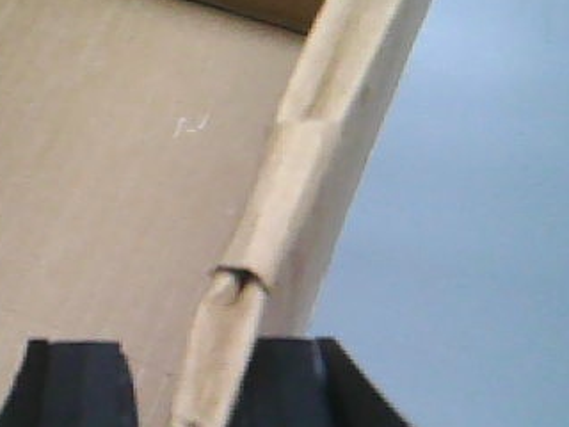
I wonder if the surface at [112, 189] is further away from the camera than the surface at [91, 385]. Answer: yep
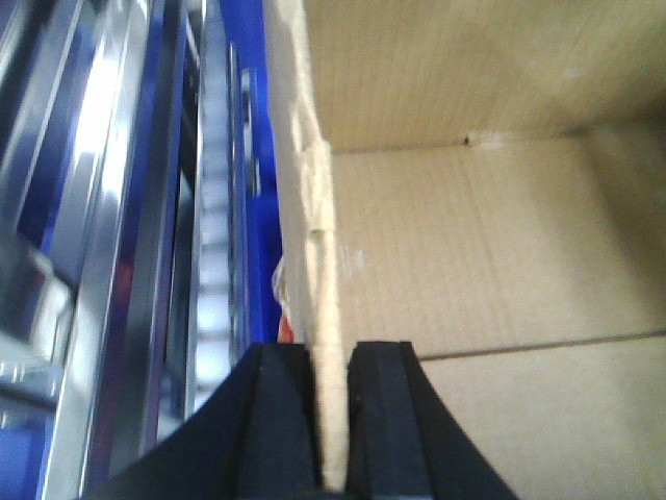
I wonder if the surface at [412, 394] is further away from the camera than the surface at [80, 427]. Answer: nope
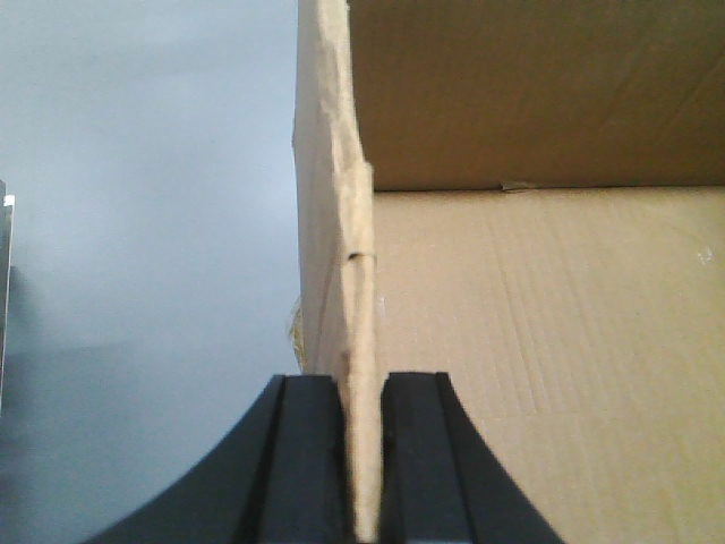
I wonder if the surface at [406, 139] is further away from the camera than the surface at [337, 262]. Answer: yep
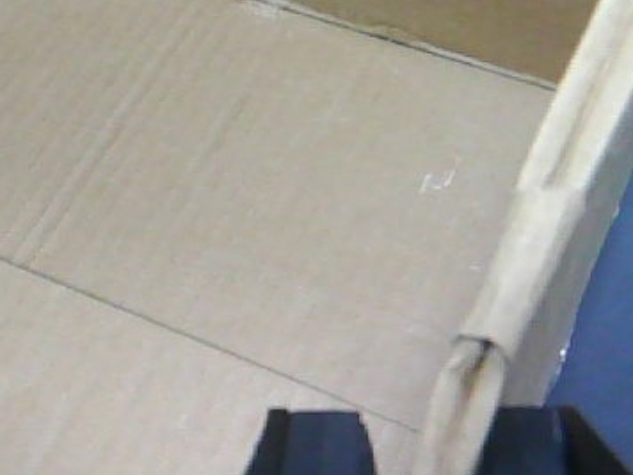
I wonder if the belt @ [534, 244] is further away from the camera than the carton floor @ [166, 187]. Answer: nope
